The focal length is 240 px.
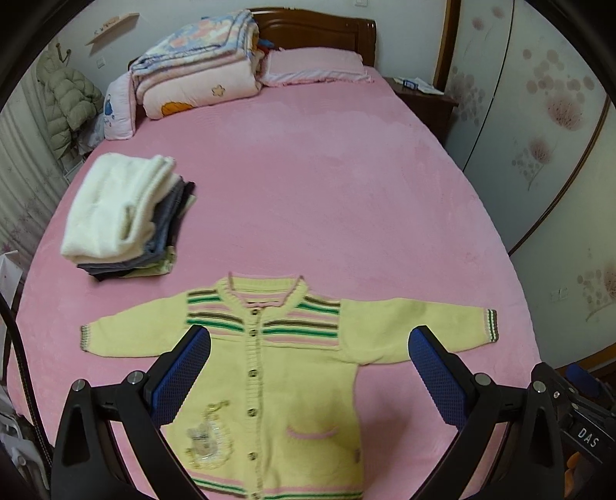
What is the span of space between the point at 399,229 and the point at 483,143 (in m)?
1.29

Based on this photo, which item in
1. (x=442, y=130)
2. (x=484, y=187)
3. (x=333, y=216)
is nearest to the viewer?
(x=333, y=216)

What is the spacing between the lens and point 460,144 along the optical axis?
52.31 inches

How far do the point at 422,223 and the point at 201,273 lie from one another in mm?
495

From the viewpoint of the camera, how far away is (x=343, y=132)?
0.72 metres

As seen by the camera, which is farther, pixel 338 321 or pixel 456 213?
pixel 456 213

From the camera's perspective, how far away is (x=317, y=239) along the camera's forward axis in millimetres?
480

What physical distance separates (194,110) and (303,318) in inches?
44.20

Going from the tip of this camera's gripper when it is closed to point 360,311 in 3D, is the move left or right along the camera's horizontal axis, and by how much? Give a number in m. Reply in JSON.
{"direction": "right", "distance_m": 0.090}

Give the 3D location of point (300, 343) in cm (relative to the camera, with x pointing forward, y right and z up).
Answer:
(36.6, -1.2, -13.2)

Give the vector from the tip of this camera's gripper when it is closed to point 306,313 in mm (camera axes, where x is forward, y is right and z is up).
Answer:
(264, -1, -53)

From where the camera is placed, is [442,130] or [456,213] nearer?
[456,213]

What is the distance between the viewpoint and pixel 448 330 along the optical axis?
14.13 inches

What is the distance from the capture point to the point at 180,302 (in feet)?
1.33

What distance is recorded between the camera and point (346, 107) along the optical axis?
84.4 cm

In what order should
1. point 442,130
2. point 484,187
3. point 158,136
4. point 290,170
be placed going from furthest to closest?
point 442,130
point 484,187
point 158,136
point 290,170

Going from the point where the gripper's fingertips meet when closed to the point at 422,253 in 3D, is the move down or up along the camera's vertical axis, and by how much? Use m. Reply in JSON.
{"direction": "up", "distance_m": 0.051}

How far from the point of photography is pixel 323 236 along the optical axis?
0.48 metres

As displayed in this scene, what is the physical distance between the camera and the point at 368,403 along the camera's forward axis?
31.0cm

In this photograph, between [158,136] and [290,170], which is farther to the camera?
[158,136]

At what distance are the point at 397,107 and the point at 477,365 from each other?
1059mm

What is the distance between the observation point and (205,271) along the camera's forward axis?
1.461ft

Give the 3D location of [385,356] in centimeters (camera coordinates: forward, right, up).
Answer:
(34.3, 12.5, -15.3)

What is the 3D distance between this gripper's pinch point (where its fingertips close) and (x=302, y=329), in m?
0.26

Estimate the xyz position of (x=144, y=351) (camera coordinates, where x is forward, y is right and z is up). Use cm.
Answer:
(34.6, -30.7, -17.0)

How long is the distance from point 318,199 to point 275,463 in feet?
1.75

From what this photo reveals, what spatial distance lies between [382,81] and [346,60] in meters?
0.25
